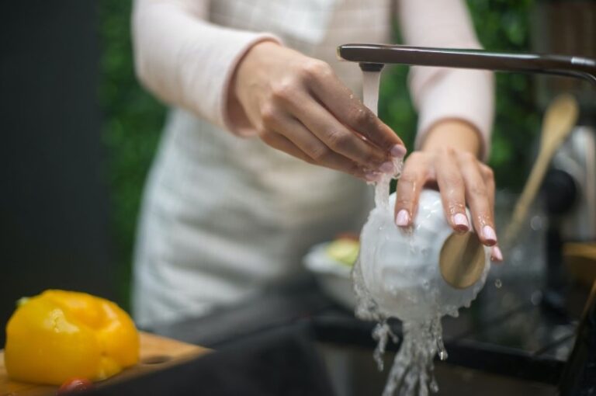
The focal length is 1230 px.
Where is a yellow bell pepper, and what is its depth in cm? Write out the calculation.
Pixel: (68, 338)
Edge pixels: (6, 342), (138, 335)
Apparent size = sqrt((138 - 6)^2 + (342 - 335)^2) = 132 px
Actual size: about 10.4 cm
Distance from the camera = focal length * actual size / apparent size = 1230 * 10.4 / 132 = 96.9 cm
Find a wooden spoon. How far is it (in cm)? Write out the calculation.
Pixel: (547, 150)
Edge pixels: (505, 246), (570, 95)
Apparent size = sqrt((570 - 505)^2 + (246 - 95)^2) = 164 px
Actual size: about 21.9 cm
Distance from the camera = focal length * actual size / apparent size = 1230 * 21.9 / 164 = 164.2 cm
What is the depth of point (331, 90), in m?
0.894
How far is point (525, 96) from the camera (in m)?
2.073
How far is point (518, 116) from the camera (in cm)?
208.9
